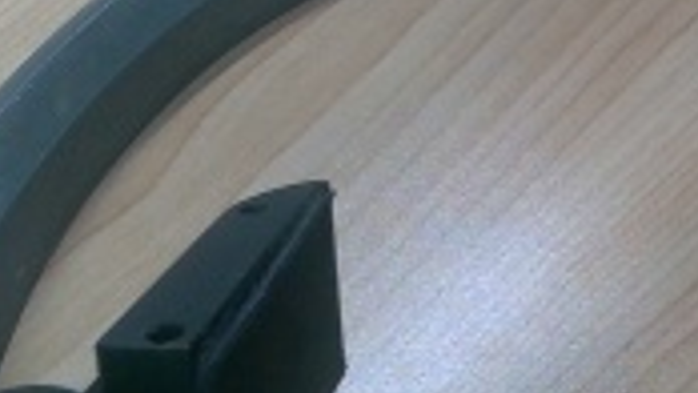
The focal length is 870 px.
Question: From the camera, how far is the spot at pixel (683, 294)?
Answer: Measured from the camera, the spot at pixel (683, 294) is 15.0cm away.

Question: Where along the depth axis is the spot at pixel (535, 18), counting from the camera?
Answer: The camera depth at the spot at pixel (535, 18) is 18.3cm.

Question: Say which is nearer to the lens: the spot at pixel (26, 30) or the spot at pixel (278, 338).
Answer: In this photo, of the spot at pixel (26, 30) and the spot at pixel (278, 338), the one closer to the camera is the spot at pixel (278, 338).

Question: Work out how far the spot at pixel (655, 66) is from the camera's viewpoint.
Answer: Looking through the camera, the spot at pixel (655, 66) is about 17.2cm away.

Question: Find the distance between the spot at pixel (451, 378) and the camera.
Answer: The spot at pixel (451, 378) lies at roughly 15.3cm from the camera.

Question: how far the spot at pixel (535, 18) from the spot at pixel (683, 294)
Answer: Measured in 3D, the distance from the spot at pixel (535, 18) to the spot at pixel (683, 294) is 6.9cm.

